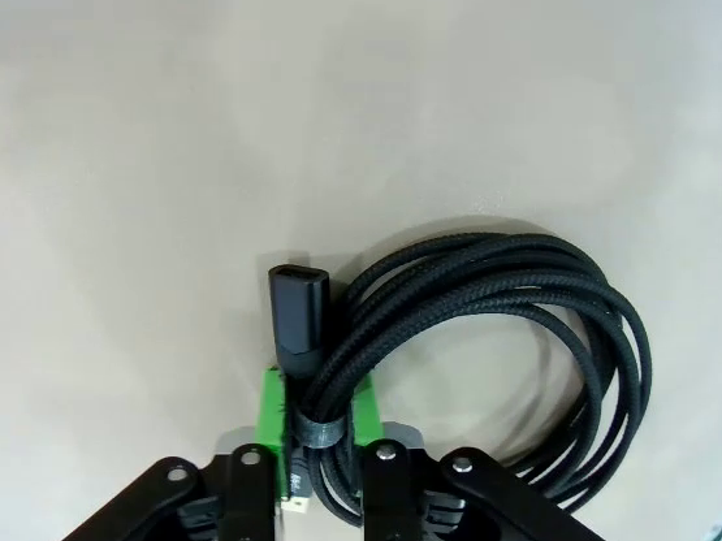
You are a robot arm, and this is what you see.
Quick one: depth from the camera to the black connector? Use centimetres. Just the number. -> 12.5
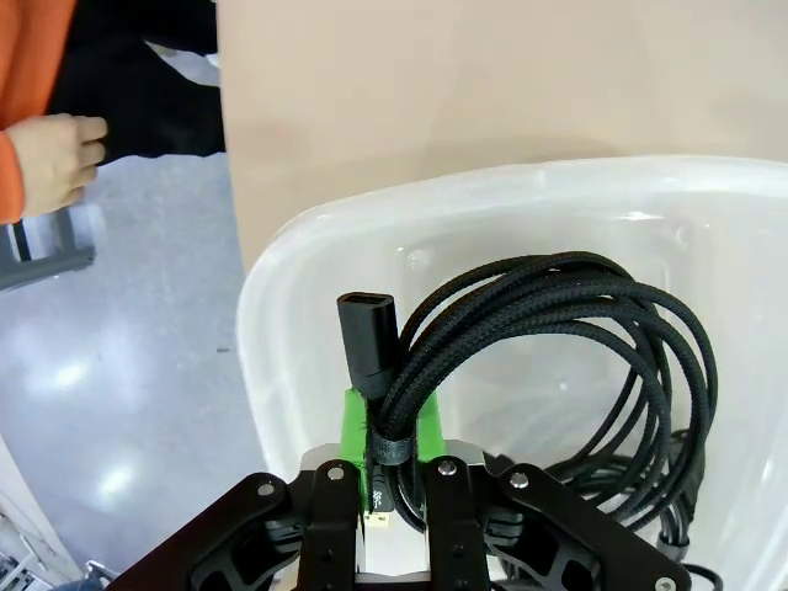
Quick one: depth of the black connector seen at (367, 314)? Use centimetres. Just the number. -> 12.5
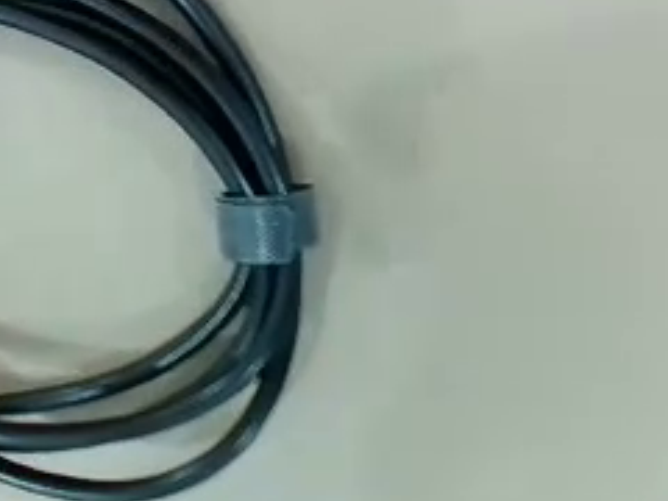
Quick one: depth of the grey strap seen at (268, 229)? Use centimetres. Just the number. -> 21.2
